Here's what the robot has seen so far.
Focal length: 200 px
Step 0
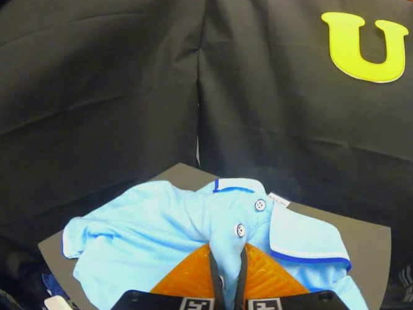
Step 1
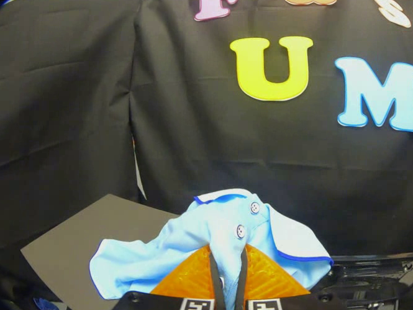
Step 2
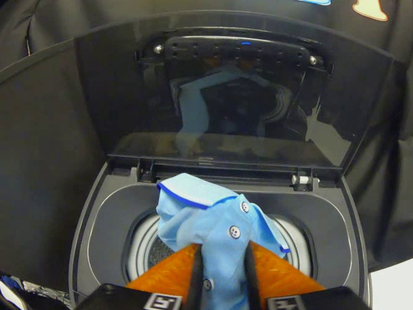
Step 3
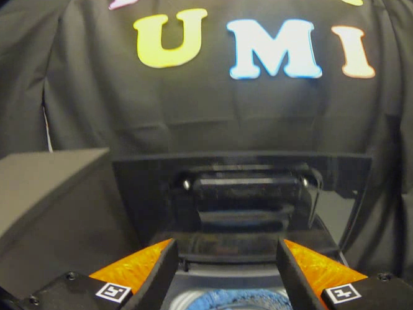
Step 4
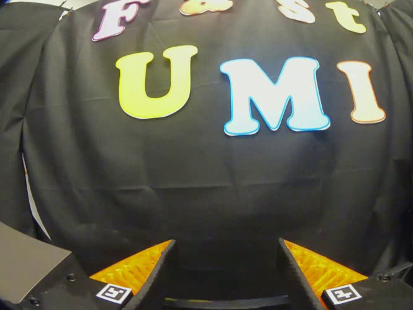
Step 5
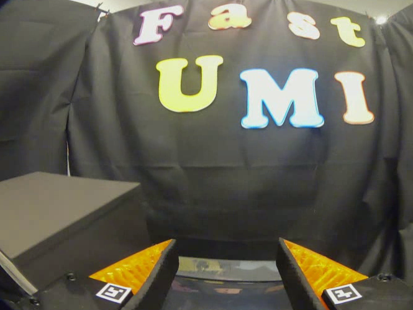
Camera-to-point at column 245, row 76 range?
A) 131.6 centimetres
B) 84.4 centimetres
B) 84.4 centimetres
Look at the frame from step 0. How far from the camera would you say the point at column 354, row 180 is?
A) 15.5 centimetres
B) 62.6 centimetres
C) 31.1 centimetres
B) 62.6 centimetres
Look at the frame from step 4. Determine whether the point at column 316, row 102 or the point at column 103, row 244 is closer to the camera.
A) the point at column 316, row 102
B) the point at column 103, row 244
A) the point at column 316, row 102
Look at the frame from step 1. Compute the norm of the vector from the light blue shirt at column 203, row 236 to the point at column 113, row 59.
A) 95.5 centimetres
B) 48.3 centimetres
A) 95.5 centimetres
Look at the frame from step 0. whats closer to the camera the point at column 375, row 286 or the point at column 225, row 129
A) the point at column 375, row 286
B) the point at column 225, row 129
A) the point at column 375, row 286
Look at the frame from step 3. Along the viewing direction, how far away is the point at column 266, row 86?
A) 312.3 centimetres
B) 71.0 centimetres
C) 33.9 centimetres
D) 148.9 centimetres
B) 71.0 centimetres
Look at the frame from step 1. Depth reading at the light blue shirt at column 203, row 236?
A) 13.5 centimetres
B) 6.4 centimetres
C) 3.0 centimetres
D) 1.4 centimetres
A) 13.5 centimetres
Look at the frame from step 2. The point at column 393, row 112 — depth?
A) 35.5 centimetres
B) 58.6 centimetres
B) 58.6 centimetres
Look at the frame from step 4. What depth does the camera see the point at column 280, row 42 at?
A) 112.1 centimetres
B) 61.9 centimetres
B) 61.9 centimetres
